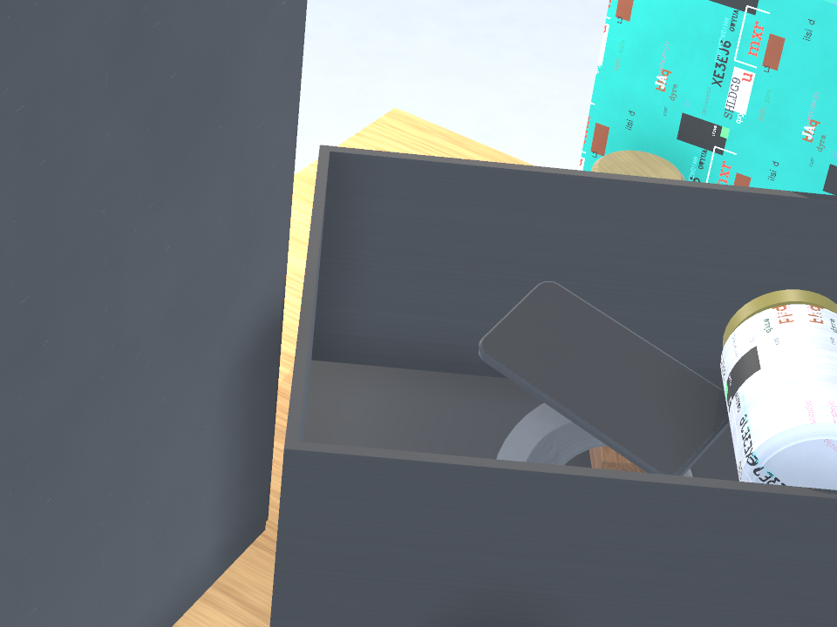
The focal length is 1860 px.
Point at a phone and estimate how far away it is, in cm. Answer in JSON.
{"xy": [607, 380], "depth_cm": 109.1}
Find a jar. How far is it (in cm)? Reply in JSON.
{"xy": [783, 389], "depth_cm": 99.0}
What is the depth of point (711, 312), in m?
1.242
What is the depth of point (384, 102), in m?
3.470
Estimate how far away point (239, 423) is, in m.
1.042
